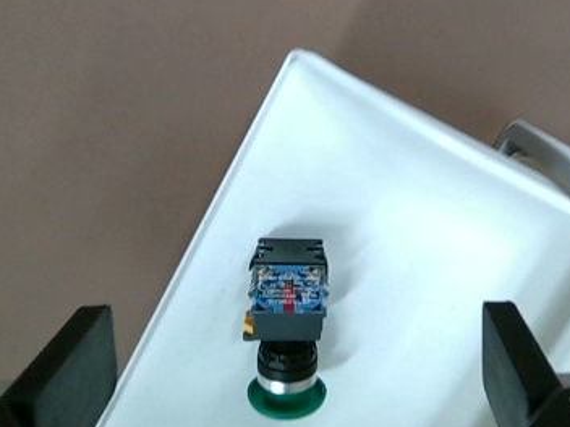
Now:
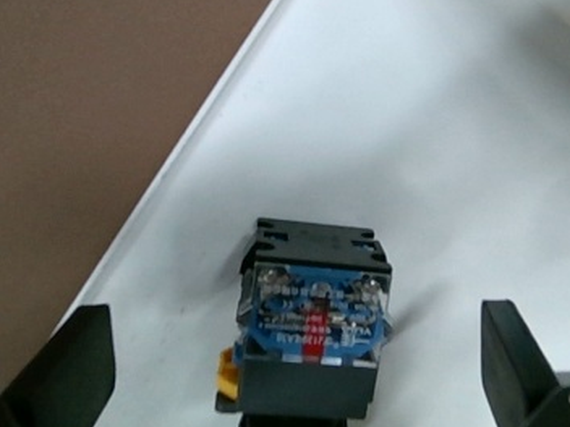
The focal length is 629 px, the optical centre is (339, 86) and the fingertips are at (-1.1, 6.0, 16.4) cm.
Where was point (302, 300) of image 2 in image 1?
[280, 282]
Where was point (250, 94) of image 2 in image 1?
[247, 173]
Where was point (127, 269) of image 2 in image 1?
[192, 271]
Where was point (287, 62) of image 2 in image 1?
[266, 156]
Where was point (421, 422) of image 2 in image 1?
[363, 346]
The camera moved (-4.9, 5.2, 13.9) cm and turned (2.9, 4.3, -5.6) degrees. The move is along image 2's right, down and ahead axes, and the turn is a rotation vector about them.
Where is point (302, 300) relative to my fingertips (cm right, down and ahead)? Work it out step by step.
Match in image 1: (280, 282)
Lens distortion: small
Without the rotation = (280, 282) rotated by (-2.9, -4.3, 5.6) degrees = (210, 311)
Shift in x = 210 − 302 = -92 px
Pixels from centre = 210 − 339 = -129 px
Depth = (focal length × move right − pixels from centre × move ahead) / shift = (629 × (-4.9) − (-129) × 13.9) / (-92) = (-3082.1 − (-1793.1)) / (-92) = -1289 / (-92) = 14.0 cm
Right of the camera = (x − centre x) × depth / focal length = (302 − 339) × 14.0 / 629 = -0.8 cm
Down from the camera = (y − centre y) × depth / focal length = (300 − 86) × 14.0 / 629 = 4.8 cm
From the fingertips = (right, down, depth) − fingertips = (-0.8, 4.8, 14.0) − (-1.1, 6.0, 16.4) = (0.3, -1.2, -2.4) cm
Is that point where the fingertips would close? maybe
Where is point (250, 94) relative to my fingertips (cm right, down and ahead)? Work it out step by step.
Match in image 1: (247, 173)
Lens distortion: small
Without the rotation = (247, 173) rotated by (-2.9, -4.3, 5.6) degrees = (187, 195)
Shift in y = 195 − 94 = 101 px
Pixels from centre = 195 − 86 = 109 px
Depth = (focal length × move down − pixels from centre × move ahead) / shift = (629 × 5.2 − 109 × 13.9) / 101 = (3270.8 − 1515.1) / 101 = 1755.7 / 101 = 17.4 cm
Right of the camera = (x − centre x) × depth / focal length = (250 − 339) × 17.4 / 629 = -2.5 cm
Down from the camera = (y − centre y) × depth / focal length = (94 − 86) × 17.4 / 629 = 0.2 cm
From the fingertips = (right, down, depth) − fingertips = (-2.5, 0.2, 17.4) − (-1.1, 6.0, 16.4) = (-1.4, -5.8, 1.0) cm
Is that point where the fingertips would close? no
